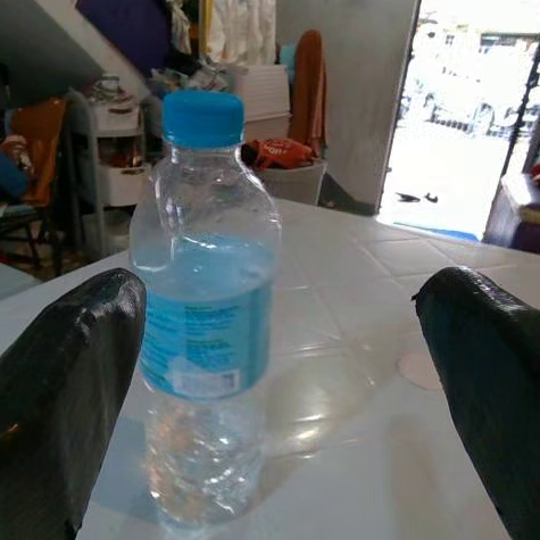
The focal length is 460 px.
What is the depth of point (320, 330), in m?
0.430
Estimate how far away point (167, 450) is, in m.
0.215
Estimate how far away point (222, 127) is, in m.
0.171
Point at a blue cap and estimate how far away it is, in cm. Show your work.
Location: (204, 119)
Edges: (164, 119), (243, 119)
Apparent size = 243 - 164 = 79 px
Physical size ≈ 3.0 cm
Distance from the camera = focal length × physical size / apparent size = 460 × 3.0 / 79 = 17.5 cm
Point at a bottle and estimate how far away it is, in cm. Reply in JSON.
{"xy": [206, 224], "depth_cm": 17.1}
